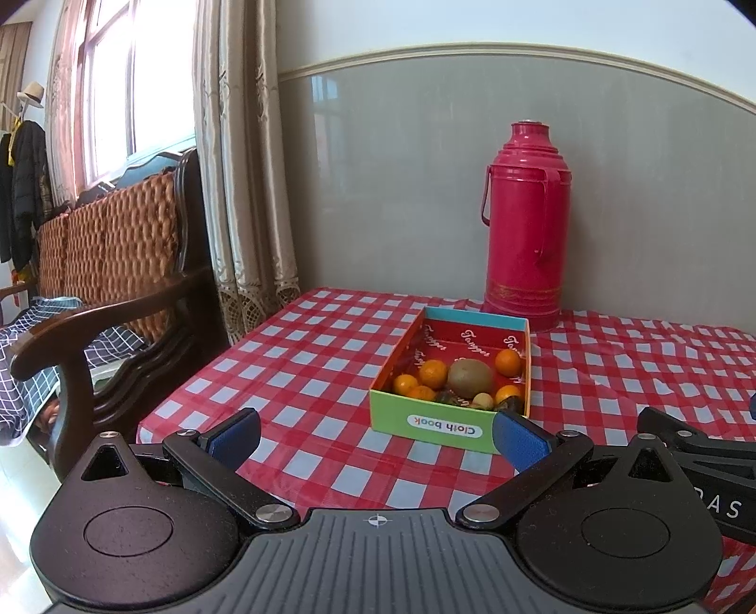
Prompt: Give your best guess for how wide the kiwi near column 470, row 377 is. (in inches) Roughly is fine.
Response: Just about 2in.

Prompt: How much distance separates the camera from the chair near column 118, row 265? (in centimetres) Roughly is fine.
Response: About 90cm.

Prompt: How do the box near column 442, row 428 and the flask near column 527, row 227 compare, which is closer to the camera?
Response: Going with the box.

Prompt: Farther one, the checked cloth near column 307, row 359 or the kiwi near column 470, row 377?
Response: Looks like the checked cloth.

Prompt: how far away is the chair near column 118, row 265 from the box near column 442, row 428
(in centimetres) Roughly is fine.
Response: They're about 110cm apart.

